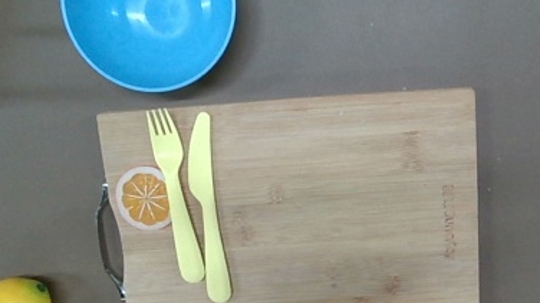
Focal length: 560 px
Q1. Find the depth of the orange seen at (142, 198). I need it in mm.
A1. Around 491mm.

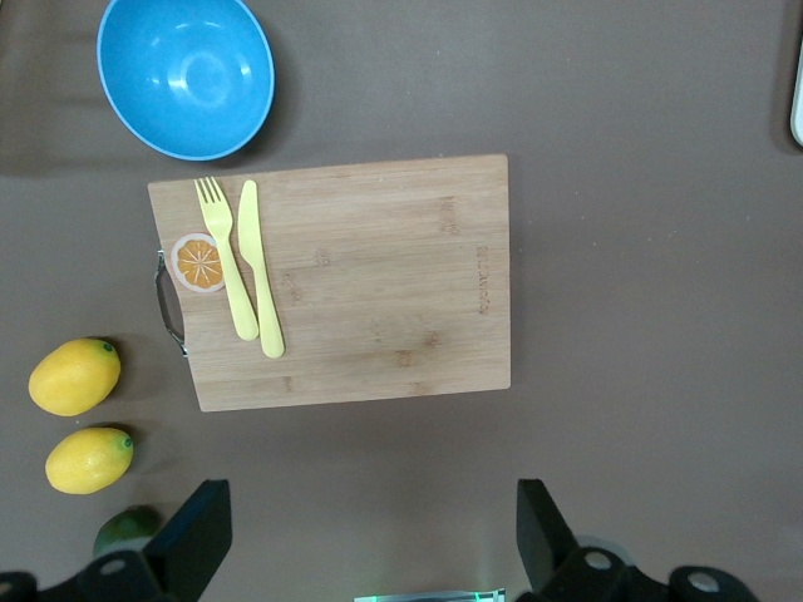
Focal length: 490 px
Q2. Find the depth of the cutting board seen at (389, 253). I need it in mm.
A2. Around 464mm.

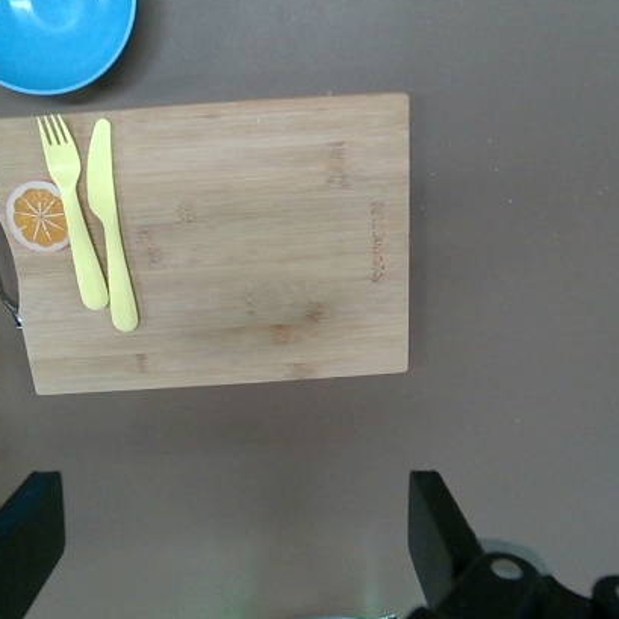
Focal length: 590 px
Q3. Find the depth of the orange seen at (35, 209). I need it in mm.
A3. Around 461mm.

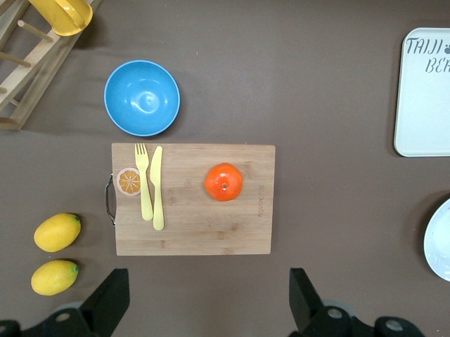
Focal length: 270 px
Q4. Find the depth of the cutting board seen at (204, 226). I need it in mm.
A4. Around 574mm.

